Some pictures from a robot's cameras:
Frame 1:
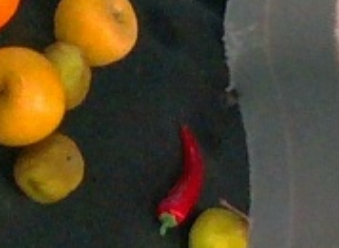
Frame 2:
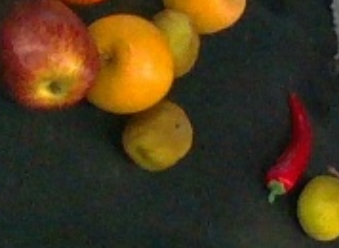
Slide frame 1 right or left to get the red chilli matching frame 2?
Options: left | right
right
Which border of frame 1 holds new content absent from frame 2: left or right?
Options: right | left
right
